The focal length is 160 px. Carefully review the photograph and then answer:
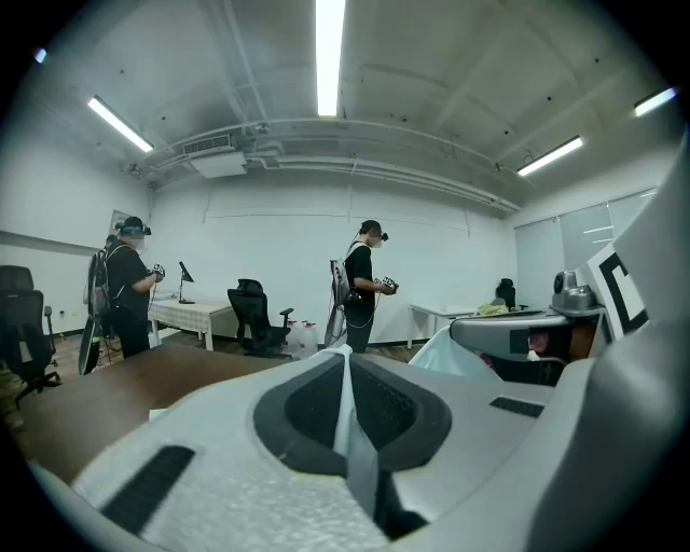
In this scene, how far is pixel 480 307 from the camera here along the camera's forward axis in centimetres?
259.9

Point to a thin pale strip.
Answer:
(345, 404)

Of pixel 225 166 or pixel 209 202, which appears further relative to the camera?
pixel 209 202

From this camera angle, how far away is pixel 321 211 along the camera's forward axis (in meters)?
2.482

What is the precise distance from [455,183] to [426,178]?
1.695 ft

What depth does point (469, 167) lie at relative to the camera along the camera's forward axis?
2434 millimetres

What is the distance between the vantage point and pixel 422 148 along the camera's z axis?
2.151m

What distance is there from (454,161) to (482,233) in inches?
63.16

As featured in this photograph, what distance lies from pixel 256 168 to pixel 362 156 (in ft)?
6.223

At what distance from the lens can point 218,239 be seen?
7.447ft

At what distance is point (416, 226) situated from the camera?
2634 mm

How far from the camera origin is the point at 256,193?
238.8 centimetres

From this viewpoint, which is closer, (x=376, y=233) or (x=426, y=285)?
(x=376, y=233)

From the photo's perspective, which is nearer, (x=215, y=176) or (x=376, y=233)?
(x=376, y=233)

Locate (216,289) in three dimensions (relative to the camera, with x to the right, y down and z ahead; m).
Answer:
(-2.070, 0.257, 2.215)

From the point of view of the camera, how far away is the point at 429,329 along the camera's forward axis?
2588 mm

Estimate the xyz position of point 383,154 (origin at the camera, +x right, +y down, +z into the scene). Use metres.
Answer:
(0.670, -2.082, 2.437)

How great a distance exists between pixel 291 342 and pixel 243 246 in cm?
165.0
